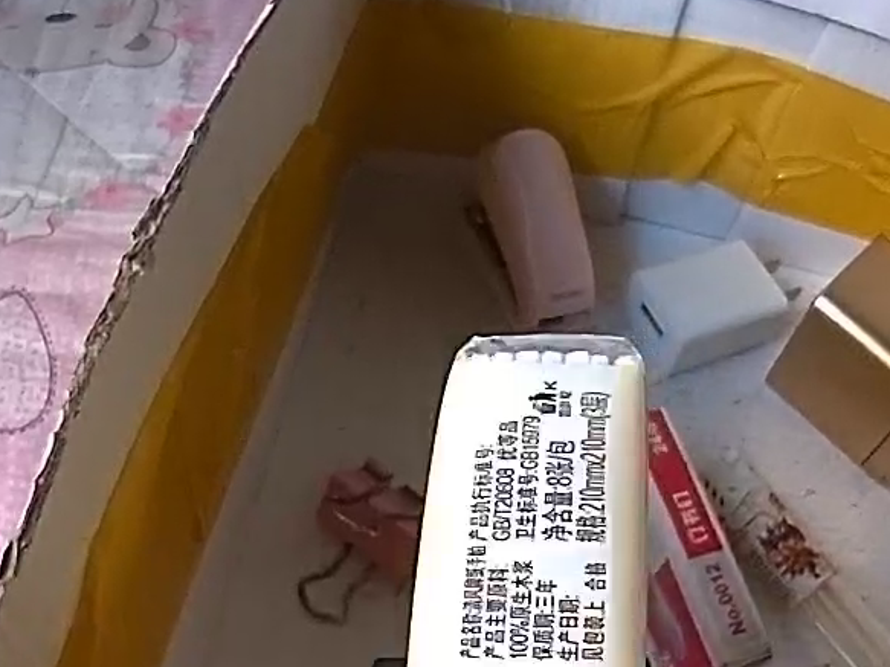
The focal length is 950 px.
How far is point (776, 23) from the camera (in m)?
0.240
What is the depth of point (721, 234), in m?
0.310
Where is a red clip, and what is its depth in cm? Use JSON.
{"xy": [371, 509], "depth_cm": 23.6}
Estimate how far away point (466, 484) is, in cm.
10.2
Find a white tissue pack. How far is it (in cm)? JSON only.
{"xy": [532, 592], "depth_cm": 9.6}
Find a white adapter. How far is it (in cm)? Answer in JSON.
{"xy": [715, 325], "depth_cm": 27.6}
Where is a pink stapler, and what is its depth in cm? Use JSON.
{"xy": [539, 226], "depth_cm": 26.5}
